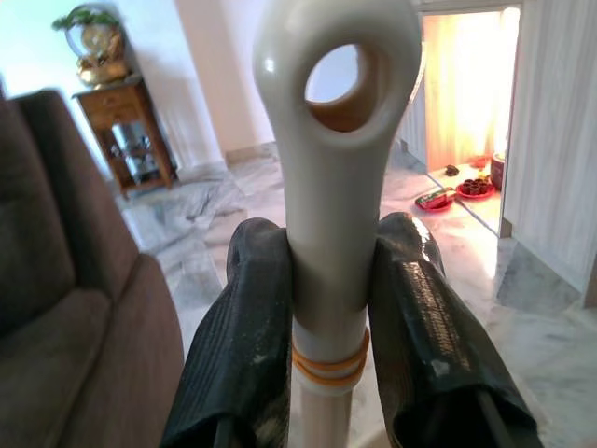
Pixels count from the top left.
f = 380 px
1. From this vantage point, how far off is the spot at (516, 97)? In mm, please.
1068 millimetres
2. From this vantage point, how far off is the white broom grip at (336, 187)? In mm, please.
69 millimetres
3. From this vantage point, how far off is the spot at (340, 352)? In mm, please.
101 millimetres
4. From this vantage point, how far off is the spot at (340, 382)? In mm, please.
109 millimetres
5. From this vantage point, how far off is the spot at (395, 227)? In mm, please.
94 millimetres
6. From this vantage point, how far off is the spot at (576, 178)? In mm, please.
912 millimetres
